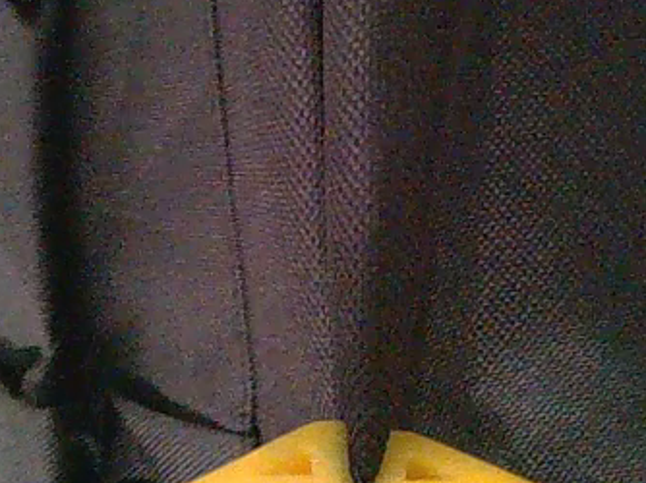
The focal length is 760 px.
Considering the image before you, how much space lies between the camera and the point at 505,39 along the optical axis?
0.350ft

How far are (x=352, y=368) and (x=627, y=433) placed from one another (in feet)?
0.17

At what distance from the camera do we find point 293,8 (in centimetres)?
9.2

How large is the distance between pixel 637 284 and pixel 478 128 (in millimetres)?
35

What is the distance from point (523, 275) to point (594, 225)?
1.4 centimetres

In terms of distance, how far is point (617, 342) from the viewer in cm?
11.2

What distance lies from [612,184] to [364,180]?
47mm

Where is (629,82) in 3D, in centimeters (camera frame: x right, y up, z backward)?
(4.6, 2.4, -11.1)

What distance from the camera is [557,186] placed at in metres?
0.11

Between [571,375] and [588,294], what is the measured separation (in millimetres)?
12

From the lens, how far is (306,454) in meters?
0.08

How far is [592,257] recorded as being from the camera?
0.11 metres

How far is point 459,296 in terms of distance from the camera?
10.7cm

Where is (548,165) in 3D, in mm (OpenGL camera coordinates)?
(33, 11, -108)

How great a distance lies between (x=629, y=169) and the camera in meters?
0.11

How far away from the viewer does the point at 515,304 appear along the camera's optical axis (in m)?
0.11

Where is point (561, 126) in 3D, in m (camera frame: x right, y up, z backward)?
(0.035, 0.017, -0.109)
